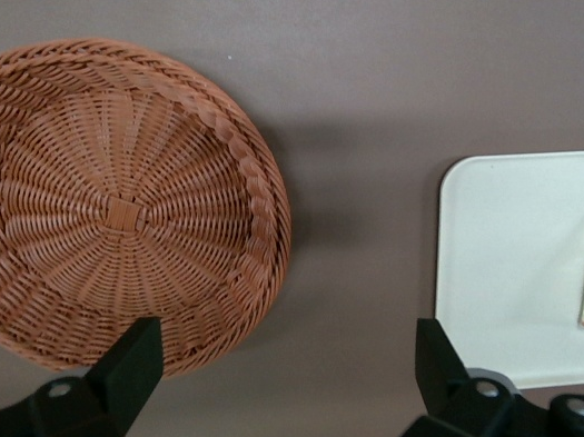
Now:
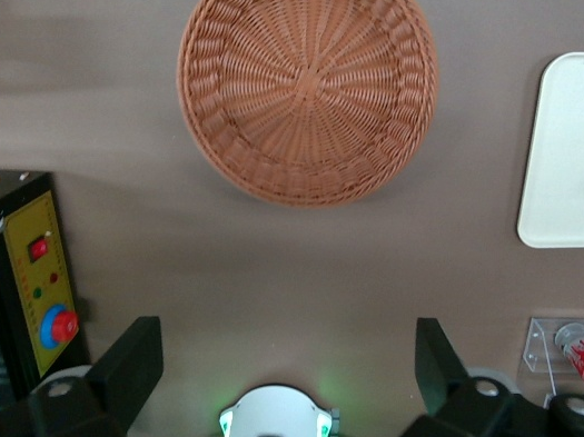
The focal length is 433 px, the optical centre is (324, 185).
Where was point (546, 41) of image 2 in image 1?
[442, 142]
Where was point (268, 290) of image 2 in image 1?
out of view
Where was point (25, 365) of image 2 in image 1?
out of view
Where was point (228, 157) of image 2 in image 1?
[16, 321]
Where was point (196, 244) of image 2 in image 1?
hidden
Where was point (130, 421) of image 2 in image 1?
on the gripper
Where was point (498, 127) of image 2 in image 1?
[394, 250]
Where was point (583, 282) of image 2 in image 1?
hidden
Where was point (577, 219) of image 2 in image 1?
[509, 354]
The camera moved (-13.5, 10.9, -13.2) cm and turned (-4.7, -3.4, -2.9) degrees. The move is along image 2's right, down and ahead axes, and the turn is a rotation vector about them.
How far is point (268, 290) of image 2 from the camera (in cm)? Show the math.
Same point in image 1: out of view, so can't triangulate
Depth by eye ~ 64.6 cm
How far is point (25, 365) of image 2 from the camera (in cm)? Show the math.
Same point in image 1: out of view, so can't triangulate
Depth by eye ~ 53.9 cm
